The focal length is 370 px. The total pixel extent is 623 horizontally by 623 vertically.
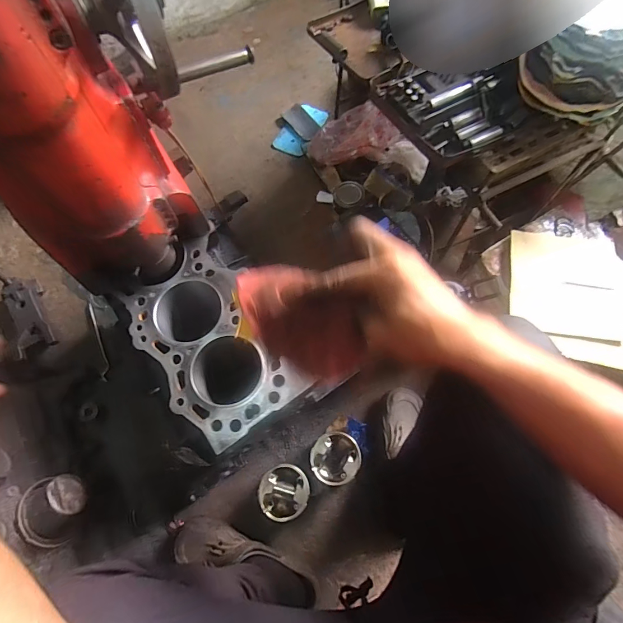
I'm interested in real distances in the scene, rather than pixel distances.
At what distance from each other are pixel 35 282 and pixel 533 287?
3.566 ft

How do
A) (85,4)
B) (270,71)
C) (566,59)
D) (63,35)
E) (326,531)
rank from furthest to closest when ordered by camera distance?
(270,71) > (326,531) > (566,59) > (85,4) > (63,35)

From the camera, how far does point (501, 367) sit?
26.2cm

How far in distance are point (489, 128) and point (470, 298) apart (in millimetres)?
258

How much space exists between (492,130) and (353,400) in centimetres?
55.6

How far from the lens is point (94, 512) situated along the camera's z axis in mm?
644

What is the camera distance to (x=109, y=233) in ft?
1.339

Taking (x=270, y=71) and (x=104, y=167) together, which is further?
(x=270, y=71)

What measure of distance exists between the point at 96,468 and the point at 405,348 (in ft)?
2.252

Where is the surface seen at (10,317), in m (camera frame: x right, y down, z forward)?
(-0.680, 0.015, 0.828)

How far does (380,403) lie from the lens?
74.5 cm

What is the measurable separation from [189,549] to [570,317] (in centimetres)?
79.8

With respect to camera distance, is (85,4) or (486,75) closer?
(85,4)

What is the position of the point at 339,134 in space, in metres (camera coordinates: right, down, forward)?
(0.069, -0.440, 0.913)

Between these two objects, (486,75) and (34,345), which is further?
(34,345)

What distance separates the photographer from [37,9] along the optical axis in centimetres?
24.6

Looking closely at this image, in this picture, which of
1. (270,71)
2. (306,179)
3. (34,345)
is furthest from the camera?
(270,71)

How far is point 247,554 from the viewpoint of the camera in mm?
612

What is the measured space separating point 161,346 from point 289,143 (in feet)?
2.499

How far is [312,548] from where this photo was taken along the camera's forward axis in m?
0.673

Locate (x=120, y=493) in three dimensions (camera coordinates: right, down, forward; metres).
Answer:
(-0.363, 0.346, 0.698)

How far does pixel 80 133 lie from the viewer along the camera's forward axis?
314 millimetres

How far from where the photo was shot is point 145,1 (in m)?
0.288
